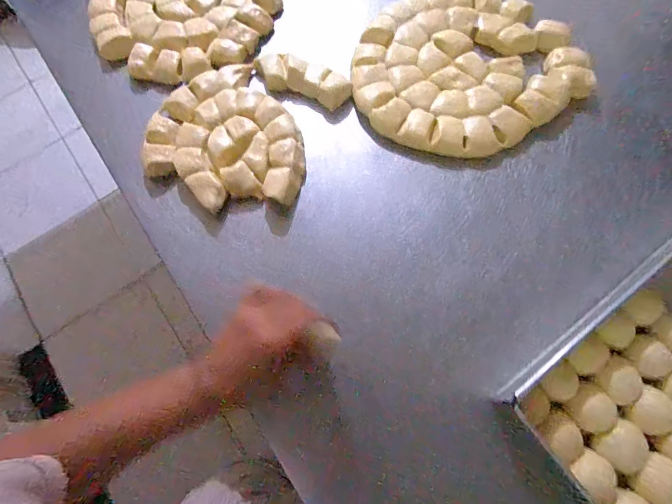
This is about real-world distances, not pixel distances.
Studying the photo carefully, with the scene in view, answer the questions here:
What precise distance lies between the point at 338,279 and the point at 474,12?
1.500 feet

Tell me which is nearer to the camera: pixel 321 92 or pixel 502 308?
pixel 502 308

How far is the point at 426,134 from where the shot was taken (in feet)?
1.55

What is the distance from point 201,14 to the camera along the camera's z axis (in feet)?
1.84

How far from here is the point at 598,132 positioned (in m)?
0.48

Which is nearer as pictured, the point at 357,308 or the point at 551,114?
the point at 357,308

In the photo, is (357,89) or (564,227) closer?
(564,227)

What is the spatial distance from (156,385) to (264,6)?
0.56 metres

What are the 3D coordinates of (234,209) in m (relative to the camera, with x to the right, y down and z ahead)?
(-0.127, -0.053, 0.452)

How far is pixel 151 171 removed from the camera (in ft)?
1.53

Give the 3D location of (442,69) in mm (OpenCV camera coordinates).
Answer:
(149, -255, 502)

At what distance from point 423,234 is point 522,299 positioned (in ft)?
0.43

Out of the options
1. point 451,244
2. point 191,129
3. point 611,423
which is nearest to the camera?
point 611,423

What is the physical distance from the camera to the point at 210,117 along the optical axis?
484 mm

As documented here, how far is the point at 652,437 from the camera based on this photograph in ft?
1.10

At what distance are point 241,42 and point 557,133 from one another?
0.47 m

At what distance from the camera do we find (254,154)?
1.509 ft

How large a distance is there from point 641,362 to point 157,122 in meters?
0.61

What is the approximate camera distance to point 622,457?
1.081ft

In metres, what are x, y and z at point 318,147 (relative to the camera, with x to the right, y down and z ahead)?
(-0.024, -0.142, 0.491)

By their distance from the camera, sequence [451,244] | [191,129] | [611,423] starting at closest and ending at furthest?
[611,423] → [451,244] → [191,129]

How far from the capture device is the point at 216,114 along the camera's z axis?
486 millimetres

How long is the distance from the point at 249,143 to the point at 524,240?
36.5 centimetres
